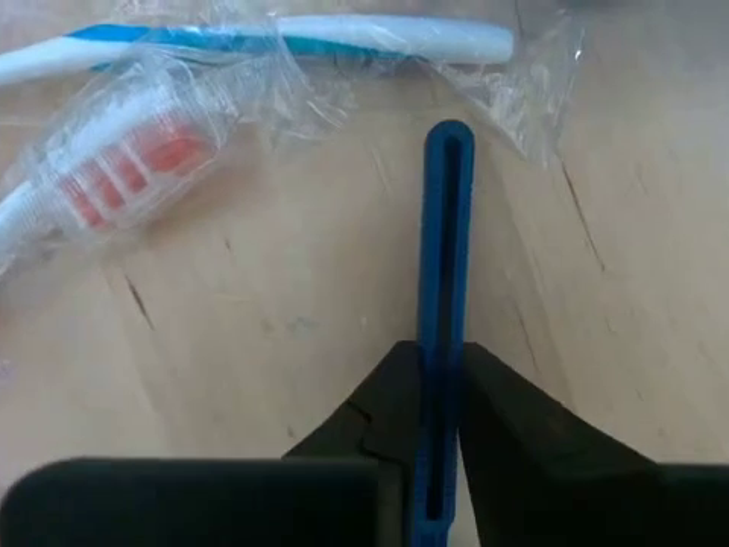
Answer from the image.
Q1. Work out how far the blue razor handle seen at (445, 274) is from the camera's viewpoint. Use metres.
A1. About 0.098 m

Q2. Find the distance between the blue razor handle seen at (445, 274) and the point at (728, 265). Use metres.
A2. About 0.061 m

Q3. Which lies at a shorter distance from the camera: the point at (49, 218) or the point at (471, 461)?
A3. The point at (471, 461)

